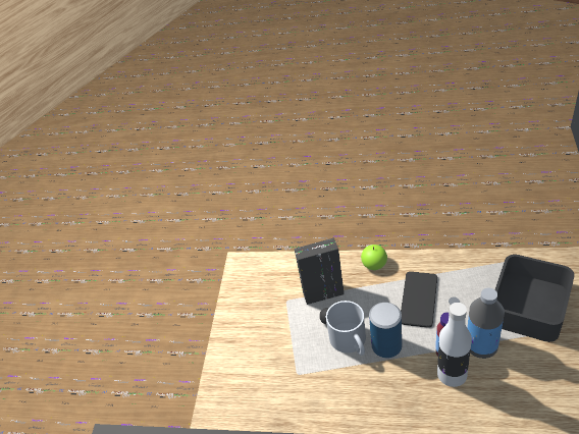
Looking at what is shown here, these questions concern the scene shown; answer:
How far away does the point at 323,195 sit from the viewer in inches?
106.45

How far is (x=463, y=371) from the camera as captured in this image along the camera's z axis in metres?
1.279

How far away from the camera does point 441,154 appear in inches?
109.40

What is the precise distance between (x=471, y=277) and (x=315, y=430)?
20.47 inches

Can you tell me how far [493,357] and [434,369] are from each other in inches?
4.98

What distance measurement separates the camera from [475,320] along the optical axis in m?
1.275

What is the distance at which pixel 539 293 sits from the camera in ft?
4.732

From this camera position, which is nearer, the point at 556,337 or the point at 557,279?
the point at 556,337

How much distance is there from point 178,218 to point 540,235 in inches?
57.08

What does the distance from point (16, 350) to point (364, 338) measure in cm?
153.9

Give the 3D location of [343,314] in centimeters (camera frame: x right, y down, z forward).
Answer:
(12.0, 22.0, 143.3)

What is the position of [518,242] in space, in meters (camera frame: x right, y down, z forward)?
(0.845, 0.097, 2.384)

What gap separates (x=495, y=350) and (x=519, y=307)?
0.445 ft

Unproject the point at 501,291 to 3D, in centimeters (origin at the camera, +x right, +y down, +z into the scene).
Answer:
(47.9, 17.0, 146.0)

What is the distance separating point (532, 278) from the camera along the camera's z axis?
4.834ft

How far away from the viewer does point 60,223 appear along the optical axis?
2.810m

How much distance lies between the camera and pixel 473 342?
1.329 meters

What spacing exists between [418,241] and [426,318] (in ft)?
3.436

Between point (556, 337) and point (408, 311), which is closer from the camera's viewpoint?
point (556, 337)

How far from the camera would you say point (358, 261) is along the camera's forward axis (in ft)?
5.193
